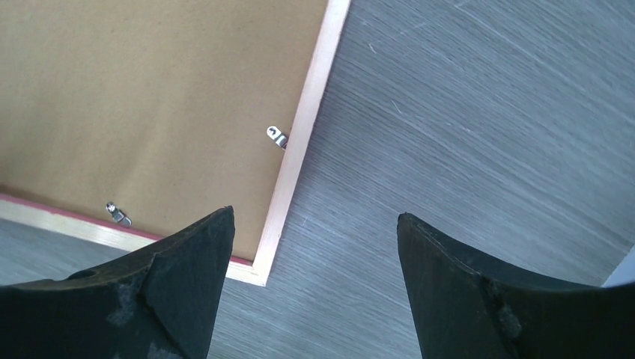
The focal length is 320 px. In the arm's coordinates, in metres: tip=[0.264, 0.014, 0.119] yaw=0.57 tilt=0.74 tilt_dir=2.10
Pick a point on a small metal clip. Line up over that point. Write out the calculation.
Small metal clip: at (122, 220)
Spot straight below the gripper: (309, 181)
Offset right in the picture: about -0.144 m
Offset up in the picture: about -0.029 m
Picture right, in the arm's axes = (cos(yaw), sin(yaw)) = (cos(0.57), sin(0.57)) = (0.842, 0.540)
Picture up, in the arm's axes = (-sin(yaw), cos(yaw)) = (-0.540, 0.842)
Move = offset right * picture right + offset up * picture up = -0.144 * (0.842, 0.540) + (-0.029) * (-0.540, 0.842) = (-0.106, -0.102) m
Goal = tip + move = (0.264, 0.014) + (-0.106, -0.102) = (0.158, -0.088) m
Distance to move = sqrt((-0.106)^2 + (-0.102)^2) = 0.147 m
Lined up before the move (within 0.02 m)? 0.147 >= 0.02, so no
